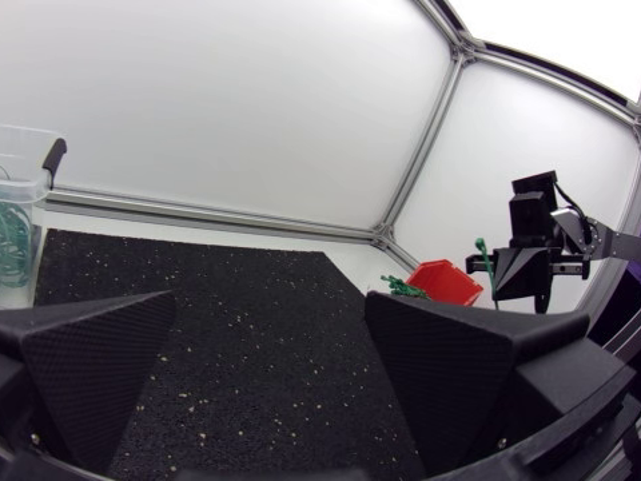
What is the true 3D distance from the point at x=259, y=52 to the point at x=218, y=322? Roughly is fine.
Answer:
0.50m
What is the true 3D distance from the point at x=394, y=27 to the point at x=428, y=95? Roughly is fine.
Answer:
0.28m
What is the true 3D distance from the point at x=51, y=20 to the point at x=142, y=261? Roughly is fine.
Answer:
0.45m
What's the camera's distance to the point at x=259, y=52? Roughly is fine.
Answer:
0.51m
